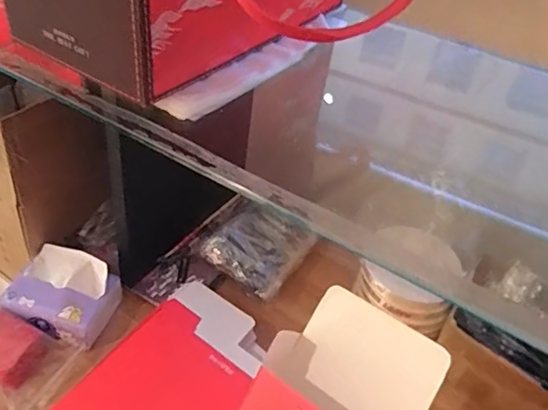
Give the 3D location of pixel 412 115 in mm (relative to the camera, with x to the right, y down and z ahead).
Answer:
(193, -125, 711)

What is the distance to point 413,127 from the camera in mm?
719

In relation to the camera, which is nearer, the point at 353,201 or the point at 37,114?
the point at 37,114

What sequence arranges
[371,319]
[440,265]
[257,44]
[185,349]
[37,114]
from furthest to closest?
[440,265] → [185,349] → [37,114] → [257,44] → [371,319]

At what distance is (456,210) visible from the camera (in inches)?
29.44

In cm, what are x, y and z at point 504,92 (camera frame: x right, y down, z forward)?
(30.4, -14.9, 67.6)

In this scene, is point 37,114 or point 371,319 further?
point 37,114

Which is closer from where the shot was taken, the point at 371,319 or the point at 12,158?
the point at 371,319

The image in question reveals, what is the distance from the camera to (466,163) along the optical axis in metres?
0.729

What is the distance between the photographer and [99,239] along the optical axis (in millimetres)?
814

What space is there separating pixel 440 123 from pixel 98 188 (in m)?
0.487

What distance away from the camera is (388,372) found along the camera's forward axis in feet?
1.283

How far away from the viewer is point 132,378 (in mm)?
643

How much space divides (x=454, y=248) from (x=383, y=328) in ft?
1.323

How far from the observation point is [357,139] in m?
0.728

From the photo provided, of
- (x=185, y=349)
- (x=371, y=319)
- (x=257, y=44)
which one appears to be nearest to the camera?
(x=371, y=319)

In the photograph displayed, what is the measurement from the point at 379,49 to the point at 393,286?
0.328 meters

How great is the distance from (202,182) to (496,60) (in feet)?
1.465

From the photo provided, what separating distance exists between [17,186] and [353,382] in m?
0.515

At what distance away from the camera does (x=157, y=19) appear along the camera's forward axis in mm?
393

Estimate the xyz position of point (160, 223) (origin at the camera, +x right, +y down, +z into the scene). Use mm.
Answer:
(-174, 28, 786)

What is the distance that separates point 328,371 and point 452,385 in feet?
1.295

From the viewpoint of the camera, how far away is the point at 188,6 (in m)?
0.417
